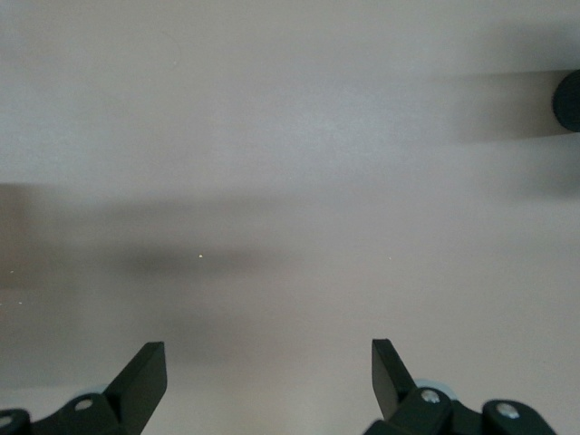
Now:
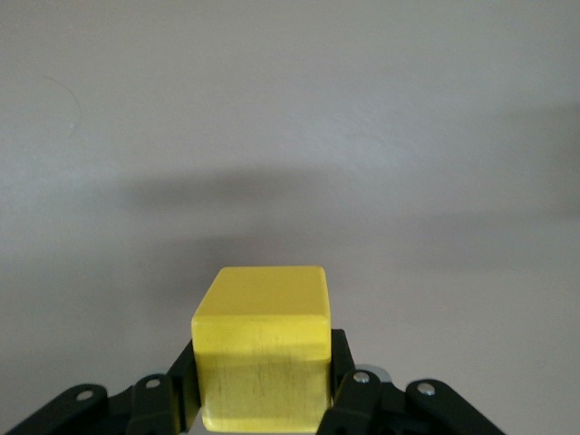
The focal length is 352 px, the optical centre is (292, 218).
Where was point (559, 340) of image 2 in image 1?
[459, 218]
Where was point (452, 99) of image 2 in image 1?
[403, 66]
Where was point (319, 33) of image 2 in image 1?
[329, 21]
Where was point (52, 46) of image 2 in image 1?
[169, 14]
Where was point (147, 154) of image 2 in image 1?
[220, 84]
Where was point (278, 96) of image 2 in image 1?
[302, 56]
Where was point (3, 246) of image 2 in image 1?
[123, 136]
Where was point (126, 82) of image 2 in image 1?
[212, 39]
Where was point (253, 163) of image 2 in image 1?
[284, 95]
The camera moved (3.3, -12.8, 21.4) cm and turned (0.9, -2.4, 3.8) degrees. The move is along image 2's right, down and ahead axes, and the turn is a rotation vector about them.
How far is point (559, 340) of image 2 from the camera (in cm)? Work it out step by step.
In image 1: (459, 218)
Lens distortion: small
Corrected for the turn = (459, 218) rotated by (-0.9, 2.4, -3.8) degrees = (477, 212)
Shift in y = 212 − 340 = -128 px
Pixels from centre = 212 − 218 = -6 px
Depth = (focal length × move down − pixels from centre × move ahead) / shift = (352 × (-12.8) − (-6) × 21.4) / (-128) = (-4505.6 − (-128.4)) / (-128) = -4377.2 / (-128) = 34.2 cm
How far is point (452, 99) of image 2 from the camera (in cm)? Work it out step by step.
In image 1: (403, 66)
Lens distortion: small
Corrected for the turn = (403, 66) rotated by (-0.9, 2.4, -3.8) degrees = (408, 63)
Shift in x = 408 − 452 = -44 px
Pixels from centre = 408 − 292 = 116 px
Depth = (focal length × move right − pixels from centre × move ahead) / shift = (352 × 3.3 − 116 × 21.4) / (-44) = (1161.6 − 2482.4) / (-44) = -1320.8 / (-44) = 30.0 cm
